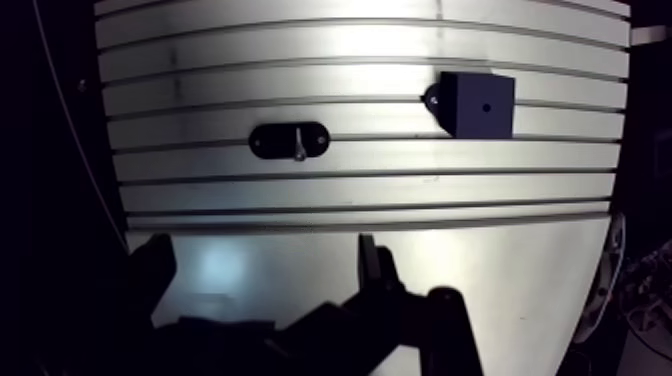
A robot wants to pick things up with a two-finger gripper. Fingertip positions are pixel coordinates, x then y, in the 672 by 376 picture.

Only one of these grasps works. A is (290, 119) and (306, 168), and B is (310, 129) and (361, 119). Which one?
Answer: A

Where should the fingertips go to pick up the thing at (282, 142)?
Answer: [[259, 160], [313, 145]]

